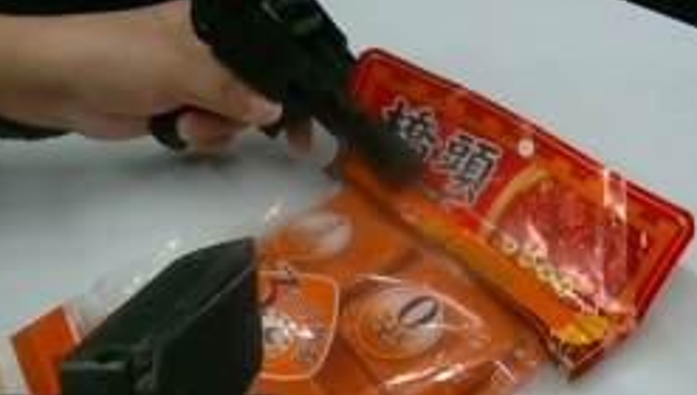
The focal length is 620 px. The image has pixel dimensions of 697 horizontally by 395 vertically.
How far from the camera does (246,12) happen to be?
0.294 metres

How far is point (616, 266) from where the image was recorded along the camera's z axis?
0.816ft

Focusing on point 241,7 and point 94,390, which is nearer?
point 94,390

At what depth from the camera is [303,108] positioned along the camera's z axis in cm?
30.6

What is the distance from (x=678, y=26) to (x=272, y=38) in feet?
1.103

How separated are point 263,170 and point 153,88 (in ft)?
0.260

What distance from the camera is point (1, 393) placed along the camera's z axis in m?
0.299

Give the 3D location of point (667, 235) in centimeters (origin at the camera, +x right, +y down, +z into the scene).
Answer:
(13.3, 1.5, 24.0)

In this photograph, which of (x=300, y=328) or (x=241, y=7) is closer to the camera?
(x=300, y=328)

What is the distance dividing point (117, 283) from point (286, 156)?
12.4cm

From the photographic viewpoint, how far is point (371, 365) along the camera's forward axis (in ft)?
0.788

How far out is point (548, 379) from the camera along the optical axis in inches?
9.41

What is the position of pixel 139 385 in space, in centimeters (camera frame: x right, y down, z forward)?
(-2.2, 2.0, 6.6)

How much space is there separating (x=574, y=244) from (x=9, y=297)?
0.908 feet

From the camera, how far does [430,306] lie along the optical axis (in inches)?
10.11

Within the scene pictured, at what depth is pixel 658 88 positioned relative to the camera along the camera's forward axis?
0.393 m

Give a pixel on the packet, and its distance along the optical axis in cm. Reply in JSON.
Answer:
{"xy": [520, 213], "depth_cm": 27.7}

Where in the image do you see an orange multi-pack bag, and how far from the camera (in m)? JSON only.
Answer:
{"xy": [331, 362], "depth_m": 0.243}
